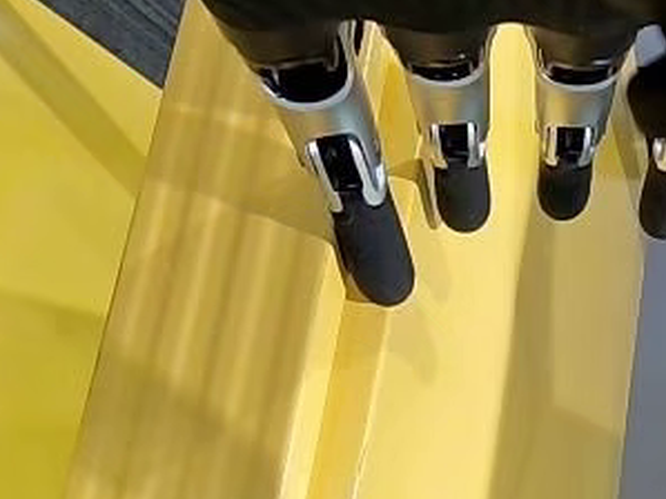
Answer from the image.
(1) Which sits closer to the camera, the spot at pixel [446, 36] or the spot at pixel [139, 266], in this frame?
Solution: the spot at pixel [446, 36]
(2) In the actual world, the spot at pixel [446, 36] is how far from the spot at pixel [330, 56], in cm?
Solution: around 2.2 centimeters
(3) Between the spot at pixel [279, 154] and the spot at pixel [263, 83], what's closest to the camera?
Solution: the spot at pixel [263, 83]
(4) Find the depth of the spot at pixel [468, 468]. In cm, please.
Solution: around 20.5 centimeters
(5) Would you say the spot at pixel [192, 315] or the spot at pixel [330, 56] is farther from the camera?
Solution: the spot at pixel [192, 315]
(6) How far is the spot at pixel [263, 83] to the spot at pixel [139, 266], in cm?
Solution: around 5.6 centimeters
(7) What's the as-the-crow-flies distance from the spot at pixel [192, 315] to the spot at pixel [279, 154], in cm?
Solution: around 3.7 centimeters
